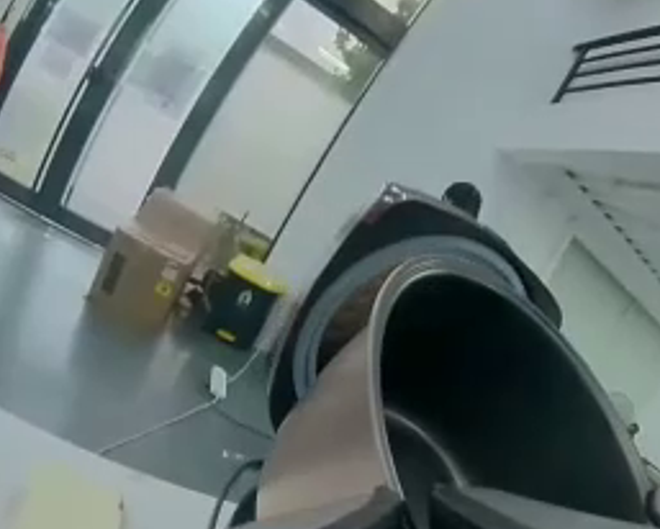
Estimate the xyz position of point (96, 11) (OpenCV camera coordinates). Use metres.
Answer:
(-1.821, -1.894, 2.546)

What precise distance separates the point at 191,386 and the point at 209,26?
2.539 m

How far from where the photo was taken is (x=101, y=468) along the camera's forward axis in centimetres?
45.4

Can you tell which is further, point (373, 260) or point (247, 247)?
point (247, 247)

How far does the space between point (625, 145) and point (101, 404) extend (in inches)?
119.19

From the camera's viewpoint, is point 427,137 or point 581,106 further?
point 427,137

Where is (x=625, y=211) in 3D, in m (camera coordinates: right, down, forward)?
(2.672, -0.536, 2.897)

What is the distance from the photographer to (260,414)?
6.812ft

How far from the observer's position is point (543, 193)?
3200mm

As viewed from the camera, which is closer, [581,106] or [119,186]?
[581,106]

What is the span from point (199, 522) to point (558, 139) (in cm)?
293.5

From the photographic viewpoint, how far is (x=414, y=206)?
0.926 ft

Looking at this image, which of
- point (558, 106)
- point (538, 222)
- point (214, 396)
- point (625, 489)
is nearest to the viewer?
point (625, 489)

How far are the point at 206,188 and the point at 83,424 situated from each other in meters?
2.032

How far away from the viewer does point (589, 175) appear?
9.321 ft

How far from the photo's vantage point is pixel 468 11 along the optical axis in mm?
2752

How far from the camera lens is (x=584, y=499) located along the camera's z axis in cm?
20.0

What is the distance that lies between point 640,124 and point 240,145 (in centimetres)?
278.2

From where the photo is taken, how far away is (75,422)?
54.05 inches

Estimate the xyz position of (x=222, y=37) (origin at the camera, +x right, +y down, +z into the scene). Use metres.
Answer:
(-0.861, -1.716, 2.765)

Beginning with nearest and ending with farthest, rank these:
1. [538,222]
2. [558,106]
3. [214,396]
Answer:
[214,396] < [558,106] < [538,222]

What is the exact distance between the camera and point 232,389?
2200 mm

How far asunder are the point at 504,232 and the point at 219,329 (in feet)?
8.283
